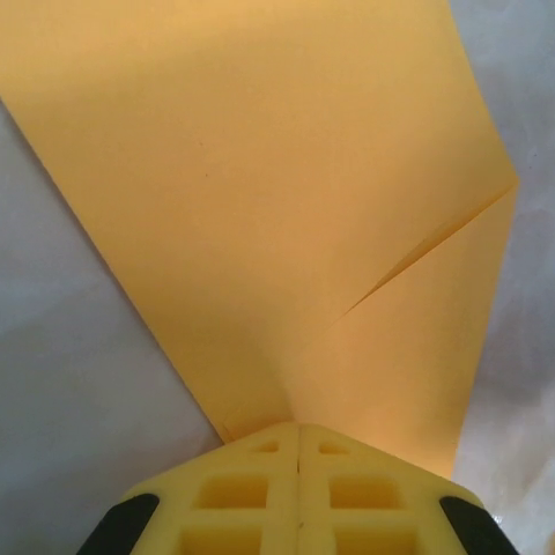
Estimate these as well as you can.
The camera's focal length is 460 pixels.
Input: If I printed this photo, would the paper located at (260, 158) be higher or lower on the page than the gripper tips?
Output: The paper located at (260, 158) is higher in the photo.
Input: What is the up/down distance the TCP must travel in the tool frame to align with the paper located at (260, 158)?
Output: The paper located at (260, 158) is 5.5 cm up.
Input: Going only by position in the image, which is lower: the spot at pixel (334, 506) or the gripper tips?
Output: The spot at pixel (334, 506) is lower in the image.
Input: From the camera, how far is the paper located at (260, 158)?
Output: 8.8 cm from the camera.
